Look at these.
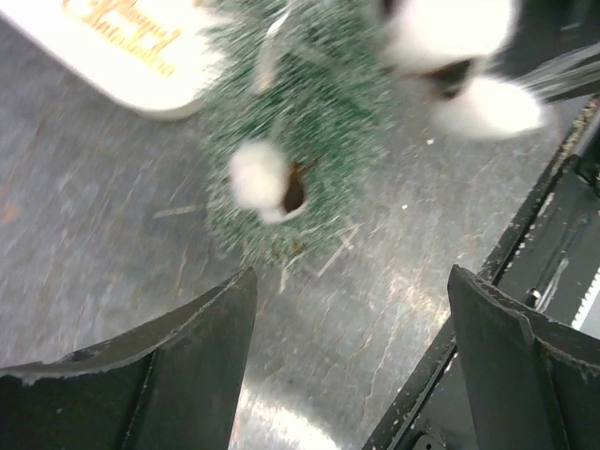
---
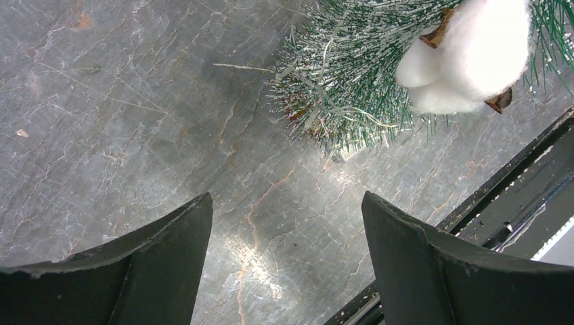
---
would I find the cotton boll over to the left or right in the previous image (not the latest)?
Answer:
Right
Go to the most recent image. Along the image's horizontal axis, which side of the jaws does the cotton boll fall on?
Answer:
Right
